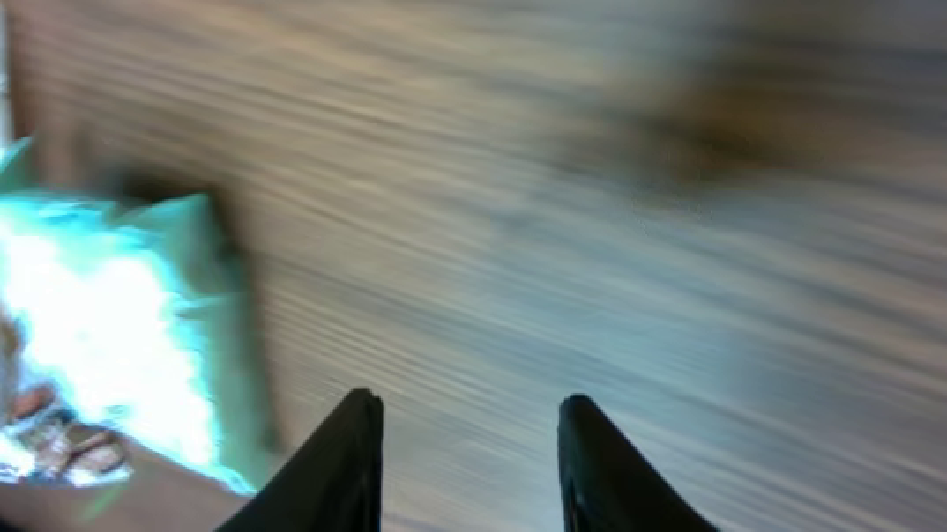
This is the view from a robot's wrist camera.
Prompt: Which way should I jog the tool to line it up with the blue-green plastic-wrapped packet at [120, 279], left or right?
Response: Easy: left.

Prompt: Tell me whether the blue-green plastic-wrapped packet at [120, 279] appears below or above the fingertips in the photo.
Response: The blue-green plastic-wrapped packet at [120, 279] appears above the fingertips in the photo.

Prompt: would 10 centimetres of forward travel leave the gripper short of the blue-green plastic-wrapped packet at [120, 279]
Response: no

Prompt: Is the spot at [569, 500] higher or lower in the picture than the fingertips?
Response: The spot at [569, 500] is lower in the picture.

